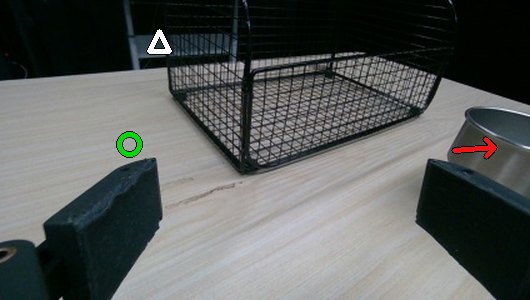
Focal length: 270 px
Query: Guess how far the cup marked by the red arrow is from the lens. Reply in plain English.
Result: The camera is 18.0 centimeters from the cup marked by the red arrow.
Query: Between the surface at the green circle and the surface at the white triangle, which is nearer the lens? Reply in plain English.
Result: Closer: the surface at the green circle
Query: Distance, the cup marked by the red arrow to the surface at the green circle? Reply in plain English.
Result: I'd say 30.6 centimeters.
